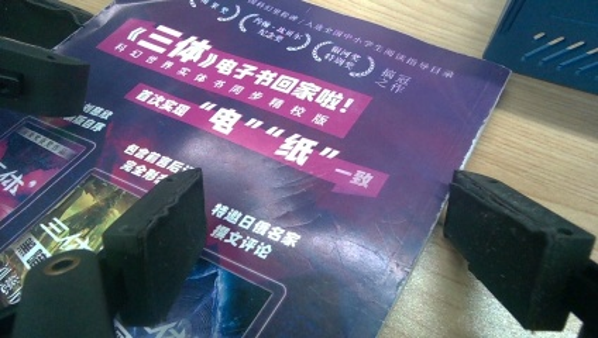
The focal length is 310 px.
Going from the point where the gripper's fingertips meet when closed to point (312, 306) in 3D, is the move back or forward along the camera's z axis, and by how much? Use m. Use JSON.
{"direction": "back", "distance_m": 0.026}

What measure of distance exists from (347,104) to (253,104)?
38mm

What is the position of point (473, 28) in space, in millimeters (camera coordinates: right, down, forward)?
(87, -69, 151)

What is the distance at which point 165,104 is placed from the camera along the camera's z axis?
0.425 ft

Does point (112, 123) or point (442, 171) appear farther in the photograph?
point (112, 123)

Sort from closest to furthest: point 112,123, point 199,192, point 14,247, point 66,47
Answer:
point 199,192, point 14,247, point 112,123, point 66,47

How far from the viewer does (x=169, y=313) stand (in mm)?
88

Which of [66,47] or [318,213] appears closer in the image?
[318,213]

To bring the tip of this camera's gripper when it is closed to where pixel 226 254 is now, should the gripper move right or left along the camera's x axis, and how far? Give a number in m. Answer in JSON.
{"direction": "left", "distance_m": 0.031}

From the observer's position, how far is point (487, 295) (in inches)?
3.57

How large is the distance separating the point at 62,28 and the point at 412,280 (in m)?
0.20

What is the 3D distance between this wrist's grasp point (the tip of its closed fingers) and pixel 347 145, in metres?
0.02

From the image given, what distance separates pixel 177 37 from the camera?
0.15 metres

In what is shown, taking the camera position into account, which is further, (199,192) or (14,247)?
(14,247)

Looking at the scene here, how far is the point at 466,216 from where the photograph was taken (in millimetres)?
77

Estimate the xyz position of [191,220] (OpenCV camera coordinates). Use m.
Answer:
(-0.027, 0.013, 0.076)

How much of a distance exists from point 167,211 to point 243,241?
0.04 metres

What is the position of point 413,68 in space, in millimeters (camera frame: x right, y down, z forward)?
(49, -42, 129)

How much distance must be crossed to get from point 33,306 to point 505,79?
155 mm

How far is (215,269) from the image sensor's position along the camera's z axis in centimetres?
9.4

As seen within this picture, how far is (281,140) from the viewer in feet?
0.38

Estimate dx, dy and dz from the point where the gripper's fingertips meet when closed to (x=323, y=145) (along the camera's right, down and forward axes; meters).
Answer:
(0.000, -0.015, 0.001)

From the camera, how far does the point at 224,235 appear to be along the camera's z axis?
0.326 ft

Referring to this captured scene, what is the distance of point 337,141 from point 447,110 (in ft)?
0.14

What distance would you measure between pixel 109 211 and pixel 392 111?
110 millimetres

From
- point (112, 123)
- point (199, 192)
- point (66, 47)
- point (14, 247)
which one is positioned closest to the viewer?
point (199, 192)

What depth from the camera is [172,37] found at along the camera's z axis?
0.492 feet
